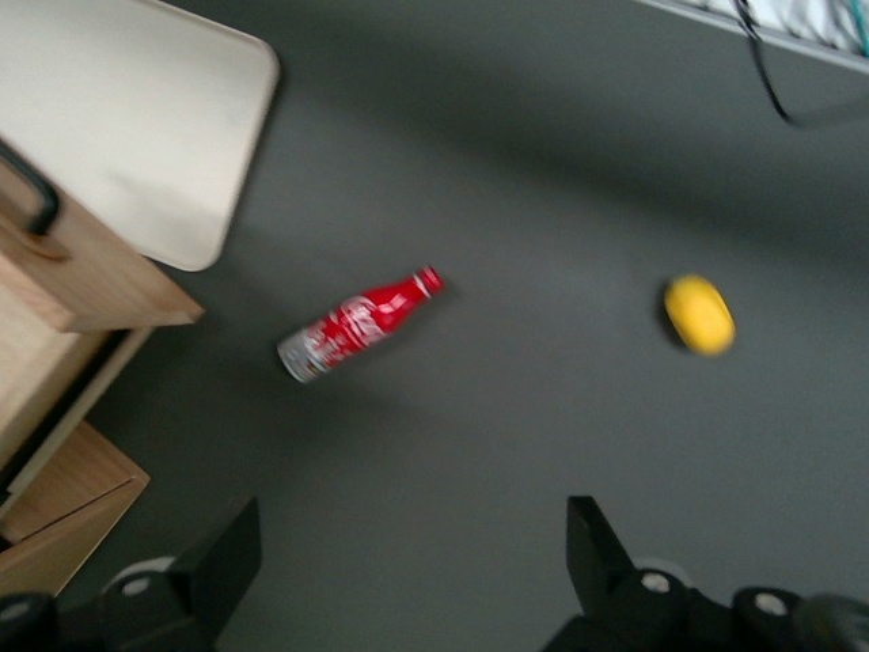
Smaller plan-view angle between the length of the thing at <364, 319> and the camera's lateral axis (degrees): 30°
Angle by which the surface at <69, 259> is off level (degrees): 87°
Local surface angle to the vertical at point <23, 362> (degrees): 81°
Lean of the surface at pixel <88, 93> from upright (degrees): 90°
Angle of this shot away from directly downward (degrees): 7°
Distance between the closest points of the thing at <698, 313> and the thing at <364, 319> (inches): 9.4 inches
